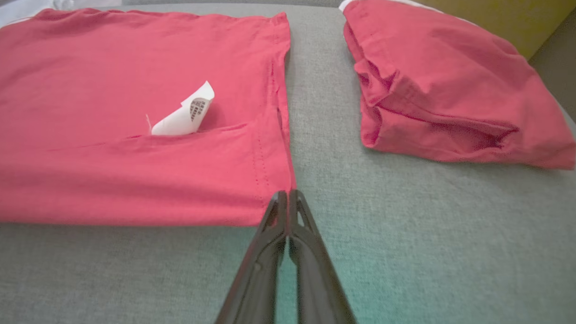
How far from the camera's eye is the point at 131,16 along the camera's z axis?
253 mm

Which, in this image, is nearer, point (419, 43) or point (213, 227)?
point (213, 227)

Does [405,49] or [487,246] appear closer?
[487,246]

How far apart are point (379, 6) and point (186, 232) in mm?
240

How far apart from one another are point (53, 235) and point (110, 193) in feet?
0.153

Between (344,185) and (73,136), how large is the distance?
7.49 inches

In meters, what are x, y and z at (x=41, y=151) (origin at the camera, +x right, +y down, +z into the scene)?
(-0.159, -0.007, 0.141)

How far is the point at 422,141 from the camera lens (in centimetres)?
15.4

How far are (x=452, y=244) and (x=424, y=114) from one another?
8.2cm

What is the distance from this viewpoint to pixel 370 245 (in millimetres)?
129

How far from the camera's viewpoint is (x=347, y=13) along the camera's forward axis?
0.215 meters

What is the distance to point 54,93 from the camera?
0.180m

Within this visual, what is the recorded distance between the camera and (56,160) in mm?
125

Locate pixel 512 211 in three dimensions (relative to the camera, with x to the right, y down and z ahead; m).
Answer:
(0.149, 0.033, 0.146)

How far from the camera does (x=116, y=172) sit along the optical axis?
4.80 inches

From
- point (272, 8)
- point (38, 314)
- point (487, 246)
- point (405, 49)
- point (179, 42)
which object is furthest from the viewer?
point (272, 8)

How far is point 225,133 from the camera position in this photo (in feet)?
0.506

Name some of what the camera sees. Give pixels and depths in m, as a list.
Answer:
- folded red garment (452, 86): 0.154 m
- white label (184, 114): 0.146 m
